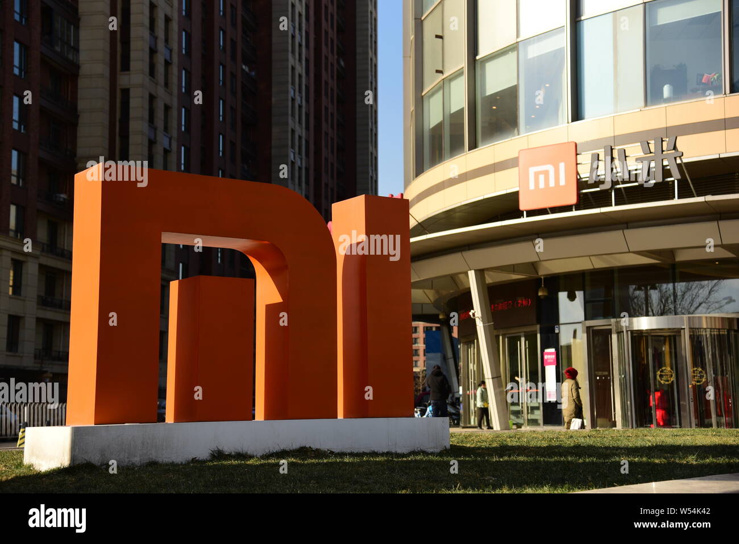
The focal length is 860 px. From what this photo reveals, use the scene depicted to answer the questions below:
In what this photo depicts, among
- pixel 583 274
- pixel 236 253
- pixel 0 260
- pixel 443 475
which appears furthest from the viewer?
pixel 236 253

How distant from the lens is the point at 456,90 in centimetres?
2680

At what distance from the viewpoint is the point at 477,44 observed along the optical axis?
1028 inches

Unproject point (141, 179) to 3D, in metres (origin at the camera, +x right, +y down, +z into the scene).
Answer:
(-3.43, -1.38, 12.98)

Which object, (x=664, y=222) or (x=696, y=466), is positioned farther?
(x=664, y=222)

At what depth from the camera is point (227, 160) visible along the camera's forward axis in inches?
2598

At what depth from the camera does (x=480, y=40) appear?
85.3 feet

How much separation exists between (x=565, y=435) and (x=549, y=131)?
28.2ft

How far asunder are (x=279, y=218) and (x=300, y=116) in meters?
66.7

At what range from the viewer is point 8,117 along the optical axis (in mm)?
44375

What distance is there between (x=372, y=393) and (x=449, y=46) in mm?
15914

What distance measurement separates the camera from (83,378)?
12.5 metres

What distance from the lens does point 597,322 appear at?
80.3 feet

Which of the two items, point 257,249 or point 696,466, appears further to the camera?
point 257,249

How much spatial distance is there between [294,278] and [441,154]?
14086mm

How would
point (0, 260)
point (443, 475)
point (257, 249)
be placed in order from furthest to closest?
point (0, 260) → point (257, 249) → point (443, 475)

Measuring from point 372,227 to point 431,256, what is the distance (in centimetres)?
1158

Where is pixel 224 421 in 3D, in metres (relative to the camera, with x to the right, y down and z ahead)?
(-2.26, 2.33, 13.45)

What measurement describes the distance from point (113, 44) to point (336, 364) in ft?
147

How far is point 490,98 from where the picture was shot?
1000 inches

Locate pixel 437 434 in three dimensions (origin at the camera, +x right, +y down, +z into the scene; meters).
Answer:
(1.16, 2.75, 14.66)

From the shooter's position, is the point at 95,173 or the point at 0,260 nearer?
the point at 95,173

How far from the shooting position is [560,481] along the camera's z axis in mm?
9484
